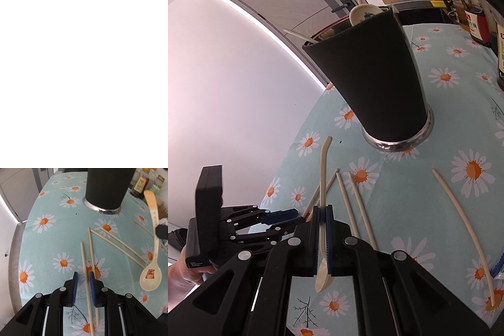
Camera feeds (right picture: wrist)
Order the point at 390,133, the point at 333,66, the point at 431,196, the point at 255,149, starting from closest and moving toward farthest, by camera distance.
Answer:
the point at 333,66 → the point at 431,196 → the point at 390,133 → the point at 255,149

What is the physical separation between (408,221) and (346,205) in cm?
8.4

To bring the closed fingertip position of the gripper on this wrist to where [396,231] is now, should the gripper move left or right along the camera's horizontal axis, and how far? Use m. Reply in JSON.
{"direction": "right", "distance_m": 0.080}

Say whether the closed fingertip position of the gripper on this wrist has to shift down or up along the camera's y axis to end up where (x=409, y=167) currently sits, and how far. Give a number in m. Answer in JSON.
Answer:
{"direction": "up", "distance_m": 0.041}

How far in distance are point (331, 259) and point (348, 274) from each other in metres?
0.012

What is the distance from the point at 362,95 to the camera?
147 millimetres

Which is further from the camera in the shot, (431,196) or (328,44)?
(431,196)

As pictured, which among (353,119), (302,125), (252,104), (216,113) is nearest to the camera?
(353,119)

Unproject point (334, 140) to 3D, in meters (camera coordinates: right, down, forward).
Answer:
(-0.003, -0.049, 0.281)

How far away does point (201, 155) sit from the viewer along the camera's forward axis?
93.2 centimetres

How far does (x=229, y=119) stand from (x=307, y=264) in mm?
1375

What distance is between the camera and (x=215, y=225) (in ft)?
0.374

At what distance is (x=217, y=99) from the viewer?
0.919m

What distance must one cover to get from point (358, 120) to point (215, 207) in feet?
0.817

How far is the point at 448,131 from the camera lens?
0.557 ft

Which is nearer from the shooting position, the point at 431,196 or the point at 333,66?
the point at 333,66

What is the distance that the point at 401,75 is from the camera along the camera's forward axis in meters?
0.121

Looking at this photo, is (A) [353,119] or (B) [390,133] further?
(A) [353,119]

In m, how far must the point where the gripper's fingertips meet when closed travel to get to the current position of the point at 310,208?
0.117

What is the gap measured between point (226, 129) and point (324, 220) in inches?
52.40

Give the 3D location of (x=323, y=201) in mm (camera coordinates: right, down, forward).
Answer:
(-10, 28, 130)

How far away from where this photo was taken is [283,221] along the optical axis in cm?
20.5

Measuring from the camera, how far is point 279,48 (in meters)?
1.159

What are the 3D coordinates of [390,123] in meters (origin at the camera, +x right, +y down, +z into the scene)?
(0.065, -0.052, 0.173)

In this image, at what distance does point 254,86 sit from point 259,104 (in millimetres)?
177

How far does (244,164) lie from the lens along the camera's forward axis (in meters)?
1.232

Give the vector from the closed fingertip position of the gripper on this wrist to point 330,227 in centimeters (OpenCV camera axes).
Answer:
(0.8, -0.4, -3.7)
